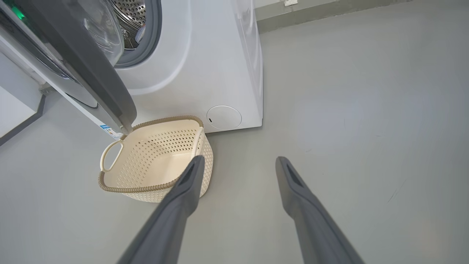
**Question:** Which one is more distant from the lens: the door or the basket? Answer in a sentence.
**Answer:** Given the door and the basket, the farther one from the lens is the basket.

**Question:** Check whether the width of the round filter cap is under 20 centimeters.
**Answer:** yes

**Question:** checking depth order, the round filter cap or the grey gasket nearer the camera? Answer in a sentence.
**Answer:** Between the round filter cap and the grey gasket, the one closer to the camera is the grey gasket.

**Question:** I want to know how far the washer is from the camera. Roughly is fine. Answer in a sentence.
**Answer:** The camera sees the washer at a depth of 39 centimeters.

